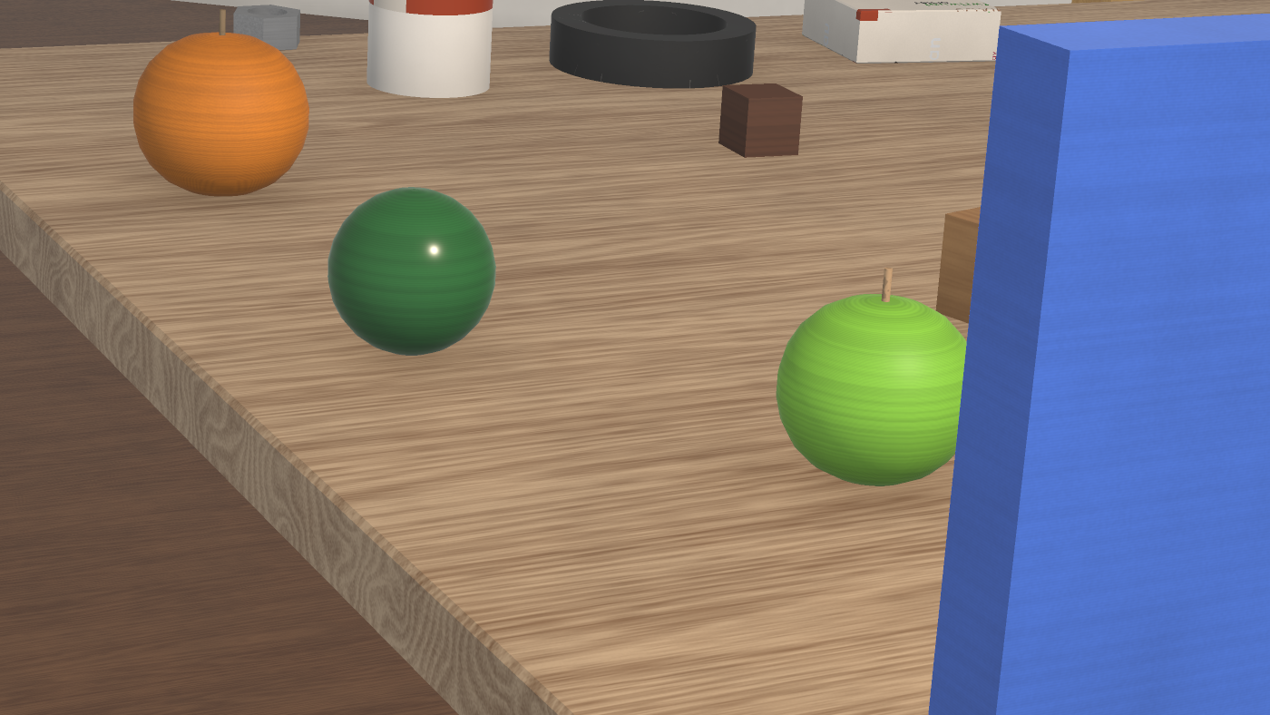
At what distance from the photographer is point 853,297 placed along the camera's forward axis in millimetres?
816

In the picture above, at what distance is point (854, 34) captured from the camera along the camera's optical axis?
4.655 feet

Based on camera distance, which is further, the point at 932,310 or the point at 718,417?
the point at 718,417

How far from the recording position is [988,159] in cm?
45.9

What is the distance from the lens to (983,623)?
474 millimetres

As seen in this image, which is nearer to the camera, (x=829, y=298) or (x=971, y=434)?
(x=971, y=434)

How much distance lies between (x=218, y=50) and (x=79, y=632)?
1.233 m

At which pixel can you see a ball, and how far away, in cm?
(411,271), 87.9 cm

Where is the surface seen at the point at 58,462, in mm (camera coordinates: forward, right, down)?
(2575, -553, 101)

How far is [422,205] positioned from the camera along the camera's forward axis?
889mm

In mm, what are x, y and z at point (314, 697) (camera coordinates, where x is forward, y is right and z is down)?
(2121, -253, 269)

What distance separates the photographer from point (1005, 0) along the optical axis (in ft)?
14.618

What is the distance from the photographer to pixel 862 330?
31.29 inches

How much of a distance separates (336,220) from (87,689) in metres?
1.134

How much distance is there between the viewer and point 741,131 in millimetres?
1208

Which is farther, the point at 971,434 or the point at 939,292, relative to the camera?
the point at 939,292

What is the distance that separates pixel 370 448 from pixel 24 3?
400.6cm

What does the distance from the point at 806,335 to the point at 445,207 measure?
15.0 centimetres
